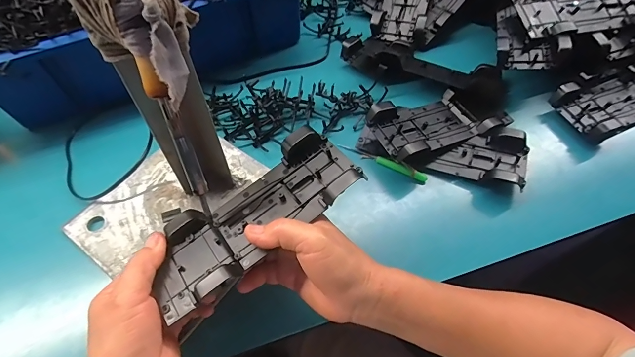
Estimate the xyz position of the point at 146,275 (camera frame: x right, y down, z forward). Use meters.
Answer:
(-0.131, 0.075, 0.274)

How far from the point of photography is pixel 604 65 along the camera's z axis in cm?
47.6

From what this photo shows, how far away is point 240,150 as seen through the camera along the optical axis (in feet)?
1.452

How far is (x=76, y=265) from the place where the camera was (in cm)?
37.0

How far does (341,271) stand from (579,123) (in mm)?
389

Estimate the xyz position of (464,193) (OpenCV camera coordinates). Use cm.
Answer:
(17.2, 1.8, 41.6)

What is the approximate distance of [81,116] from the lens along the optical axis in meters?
0.471

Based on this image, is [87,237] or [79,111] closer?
[87,237]

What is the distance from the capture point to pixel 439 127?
443 millimetres

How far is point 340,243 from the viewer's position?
0.280 meters

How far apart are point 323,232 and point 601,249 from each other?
2.174 ft

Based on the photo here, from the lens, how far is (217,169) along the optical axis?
15.51 inches

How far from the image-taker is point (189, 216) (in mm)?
307

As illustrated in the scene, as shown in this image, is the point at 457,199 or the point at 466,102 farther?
the point at 466,102

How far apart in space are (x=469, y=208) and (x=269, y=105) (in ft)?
0.908

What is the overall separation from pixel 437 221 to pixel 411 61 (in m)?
0.241

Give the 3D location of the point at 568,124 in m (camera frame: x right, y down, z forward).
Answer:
(0.322, -0.070, 0.456)

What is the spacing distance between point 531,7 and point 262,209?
0.427m

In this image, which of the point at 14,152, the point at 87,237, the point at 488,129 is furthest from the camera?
the point at 14,152

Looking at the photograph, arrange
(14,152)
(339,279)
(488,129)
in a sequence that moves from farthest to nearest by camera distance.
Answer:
(14,152)
(488,129)
(339,279)

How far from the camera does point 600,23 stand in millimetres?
473

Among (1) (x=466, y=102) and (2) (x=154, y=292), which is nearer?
(2) (x=154, y=292)

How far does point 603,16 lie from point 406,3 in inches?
10.18
